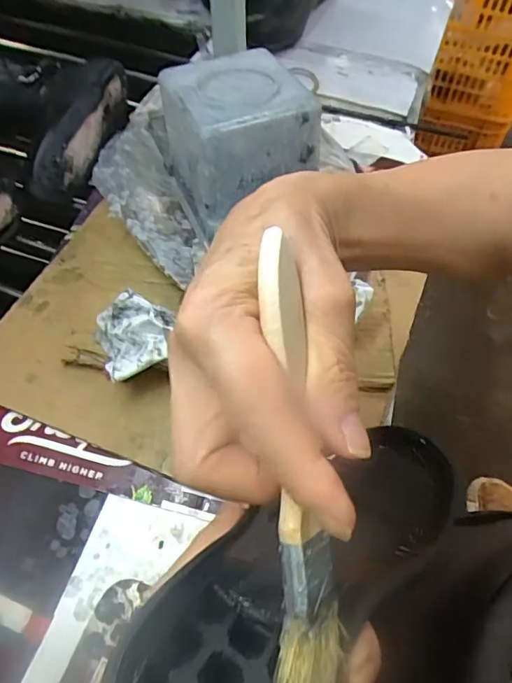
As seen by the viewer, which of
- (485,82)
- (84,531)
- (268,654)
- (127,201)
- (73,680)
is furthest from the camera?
(485,82)

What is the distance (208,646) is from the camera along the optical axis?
167 millimetres

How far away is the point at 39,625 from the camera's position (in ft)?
1.068

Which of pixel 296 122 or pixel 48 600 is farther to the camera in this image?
pixel 296 122

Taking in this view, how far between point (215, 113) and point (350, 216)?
0.641ft

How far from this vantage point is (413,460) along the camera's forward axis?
1.011 feet

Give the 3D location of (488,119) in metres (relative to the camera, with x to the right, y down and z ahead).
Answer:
(0.547, -0.522, 1.229)

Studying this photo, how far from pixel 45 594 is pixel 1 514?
0.065 metres

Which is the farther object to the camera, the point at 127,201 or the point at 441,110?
the point at 441,110

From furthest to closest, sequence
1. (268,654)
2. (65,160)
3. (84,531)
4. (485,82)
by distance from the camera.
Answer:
(485,82) > (65,160) > (84,531) > (268,654)

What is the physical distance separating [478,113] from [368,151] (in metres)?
0.836

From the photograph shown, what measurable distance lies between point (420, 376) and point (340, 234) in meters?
1.087

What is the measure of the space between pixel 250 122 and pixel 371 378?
0.208m

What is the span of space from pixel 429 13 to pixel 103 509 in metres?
0.793

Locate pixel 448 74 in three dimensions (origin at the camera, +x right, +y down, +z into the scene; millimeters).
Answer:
(434, -603, 1182)

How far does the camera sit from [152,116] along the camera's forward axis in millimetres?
530

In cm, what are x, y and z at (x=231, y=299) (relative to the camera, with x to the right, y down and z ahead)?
(-0.8, -1.4, 17.3)

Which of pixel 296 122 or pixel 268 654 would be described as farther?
pixel 296 122

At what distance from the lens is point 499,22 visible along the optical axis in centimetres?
112.6

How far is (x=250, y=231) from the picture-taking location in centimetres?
19.6

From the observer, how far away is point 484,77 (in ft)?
3.867

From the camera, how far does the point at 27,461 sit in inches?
14.90

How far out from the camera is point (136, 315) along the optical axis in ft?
1.231
